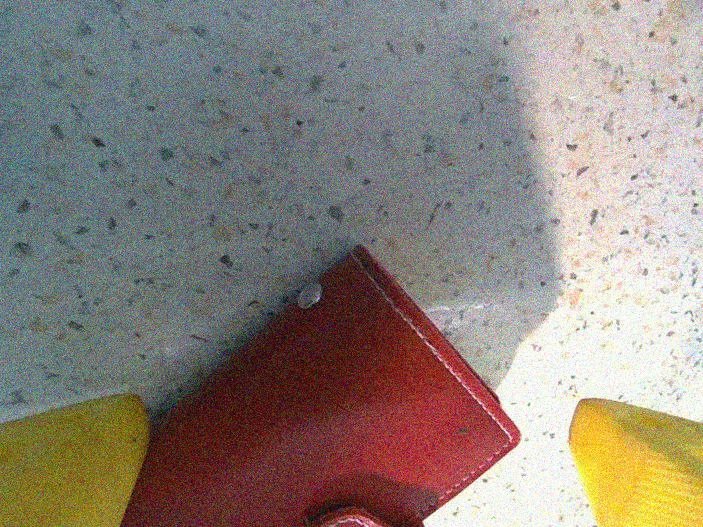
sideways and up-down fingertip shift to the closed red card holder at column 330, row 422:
Left: 0.2 inches, down: 0.2 inches.
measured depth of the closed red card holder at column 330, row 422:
3.8 inches.
